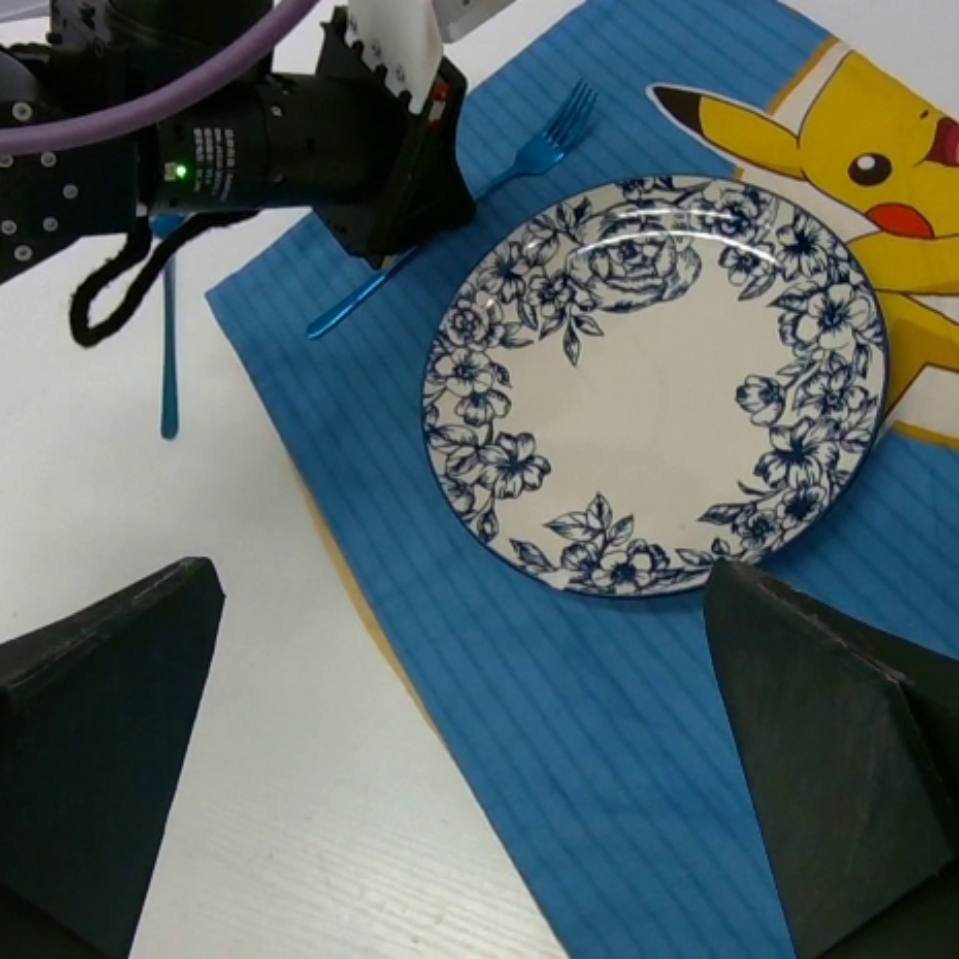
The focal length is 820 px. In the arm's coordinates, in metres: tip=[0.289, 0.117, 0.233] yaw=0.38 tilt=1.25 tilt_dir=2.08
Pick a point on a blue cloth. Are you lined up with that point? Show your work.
Blue cloth: pixel (576, 710)
Where the gripper would land, going straight down: (655, 690)
Gap right in the image ≈ -0.035 m
Gap up in the image ≈ -0.007 m
Image right, in the arm's axes = (cos(yaw), sin(yaw)) = (cos(0.38), sin(0.38)) = (0.929, 0.371)
Image up, in the arm's axes = (-sin(yaw), cos(yaw)) = (-0.371, 0.929)
Move = gap right · image right + gap up · image up = -0.035 · (0.929, 0.371) + (-0.007) · (-0.371, 0.929) = (-0.030, -0.019) m
Target = tip + move = (0.289, 0.117) + (-0.030, -0.019) = (0.259, 0.098) m
Length of the move = √((-0.030)² + (-0.019)²) = 0.036 m
Lined up (within 0.02 m)? 0.036 ≥ 0.02, so no
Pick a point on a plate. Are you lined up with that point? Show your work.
Plate: pixel (654, 380)
Where the gripper would land, going straight down: (655, 690)
Gap right in the image ≈ 0.012 m
Gap up in the image ≈ 0.144 m
Image right, in the arm's axes = (cos(yaw), sin(yaw)) = (cos(0.38), sin(0.38)) = (0.929, 0.371)
Image up, in the arm's axes = (-sin(yaw), cos(yaw)) = (-0.371, 0.929)
Move = gap right · image right + gap up · image up = 0.012 · (0.929, 0.371) + 0.144 · (-0.371, 0.929) = (-0.042, 0.138) m
Target = tip + move = (0.289, 0.117) + (-0.042, 0.138) = (0.247, 0.255) m
Length of the move = √((-0.042)² + 0.138²) = 0.144 m
Lined up (within 0.02 m)? 0.144 ≥ 0.02, so no
